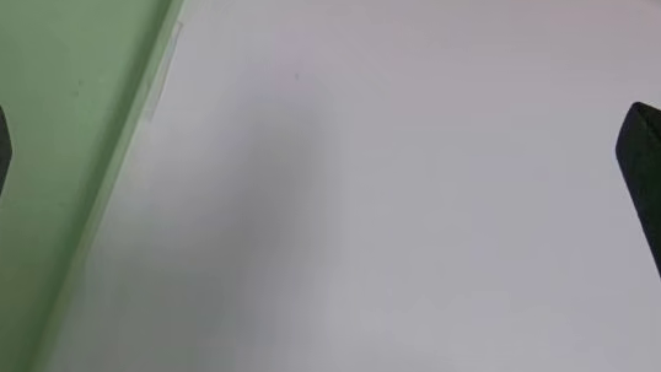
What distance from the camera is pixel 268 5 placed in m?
0.248

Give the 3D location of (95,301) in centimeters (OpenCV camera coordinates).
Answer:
(-6.1, 3.0, 20.2)

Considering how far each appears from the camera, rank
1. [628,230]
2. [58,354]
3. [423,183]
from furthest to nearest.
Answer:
1. [628,230]
2. [423,183]
3. [58,354]

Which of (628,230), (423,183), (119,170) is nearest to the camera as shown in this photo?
(119,170)

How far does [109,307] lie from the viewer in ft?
0.664

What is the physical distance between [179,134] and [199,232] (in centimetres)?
2.9

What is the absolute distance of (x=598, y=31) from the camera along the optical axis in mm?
294

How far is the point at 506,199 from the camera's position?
258 mm

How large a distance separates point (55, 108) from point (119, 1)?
0.039 m

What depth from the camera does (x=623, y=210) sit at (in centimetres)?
27.3

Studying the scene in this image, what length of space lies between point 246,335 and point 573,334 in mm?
103

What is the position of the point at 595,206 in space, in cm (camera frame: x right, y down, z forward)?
(8.5, 0.7, 27.0)

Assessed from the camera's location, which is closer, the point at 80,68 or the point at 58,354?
the point at 58,354

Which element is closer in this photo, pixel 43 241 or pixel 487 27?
pixel 43 241

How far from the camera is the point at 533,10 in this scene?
28.6 cm

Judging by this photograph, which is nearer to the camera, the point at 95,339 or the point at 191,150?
the point at 95,339

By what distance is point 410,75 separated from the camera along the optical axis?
0.259 m

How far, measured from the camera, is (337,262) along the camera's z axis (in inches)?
9.06

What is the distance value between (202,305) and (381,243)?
0.057 metres

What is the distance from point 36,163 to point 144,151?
0.030 m

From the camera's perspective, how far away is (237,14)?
0.243 m

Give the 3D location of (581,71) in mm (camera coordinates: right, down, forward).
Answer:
(86, -40, 285)

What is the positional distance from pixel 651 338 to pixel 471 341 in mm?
64
